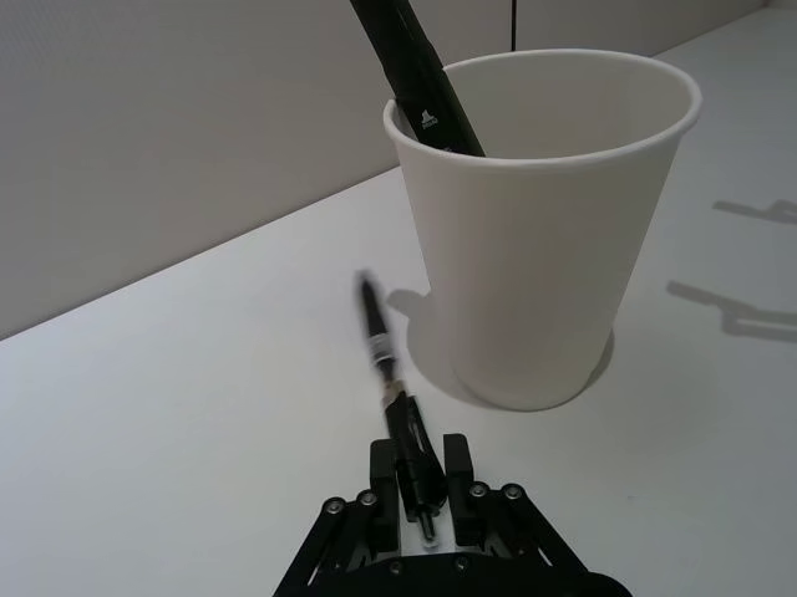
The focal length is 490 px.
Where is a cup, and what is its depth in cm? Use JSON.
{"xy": [549, 249], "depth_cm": 13.0}
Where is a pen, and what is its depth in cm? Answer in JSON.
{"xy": [380, 355], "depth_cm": 22.8}
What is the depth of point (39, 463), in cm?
20.4
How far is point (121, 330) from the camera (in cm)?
26.1
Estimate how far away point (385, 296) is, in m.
0.261
